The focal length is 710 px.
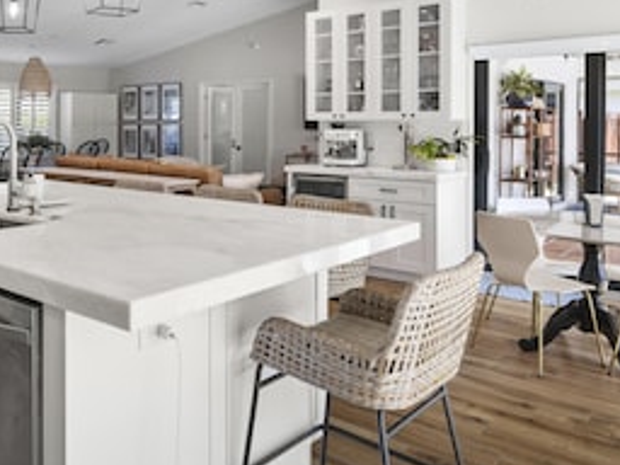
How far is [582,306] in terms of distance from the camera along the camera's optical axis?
432 centimetres

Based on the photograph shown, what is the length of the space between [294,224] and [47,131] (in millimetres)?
9847

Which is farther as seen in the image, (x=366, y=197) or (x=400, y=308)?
(x=366, y=197)

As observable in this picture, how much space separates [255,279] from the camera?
5.78 feet

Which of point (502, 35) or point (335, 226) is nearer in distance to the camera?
point (335, 226)

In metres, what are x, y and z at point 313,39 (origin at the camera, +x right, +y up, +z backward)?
(0.02, 1.77, -6.39)

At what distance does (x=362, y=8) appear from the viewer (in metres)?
6.05

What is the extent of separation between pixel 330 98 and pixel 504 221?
2.86 metres

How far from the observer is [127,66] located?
38.4ft

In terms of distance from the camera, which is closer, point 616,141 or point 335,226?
point 335,226

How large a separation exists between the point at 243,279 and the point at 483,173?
191 inches

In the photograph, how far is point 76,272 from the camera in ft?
5.29

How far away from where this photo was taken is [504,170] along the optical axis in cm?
633

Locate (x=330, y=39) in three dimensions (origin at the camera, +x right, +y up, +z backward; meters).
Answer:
(0.17, 1.75, -6.32)

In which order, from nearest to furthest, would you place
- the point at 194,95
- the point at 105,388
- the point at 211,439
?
the point at 105,388
the point at 211,439
the point at 194,95

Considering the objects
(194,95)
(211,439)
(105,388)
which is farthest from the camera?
(194,95)

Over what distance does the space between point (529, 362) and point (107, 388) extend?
285cm

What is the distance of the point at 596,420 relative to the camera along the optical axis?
3.44 metres

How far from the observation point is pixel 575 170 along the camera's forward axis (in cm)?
584

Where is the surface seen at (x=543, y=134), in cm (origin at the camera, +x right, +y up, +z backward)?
(184, 83, -609)

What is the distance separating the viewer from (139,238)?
2088mm

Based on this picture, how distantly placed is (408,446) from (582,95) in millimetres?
3577

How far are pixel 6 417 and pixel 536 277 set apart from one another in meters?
2.99
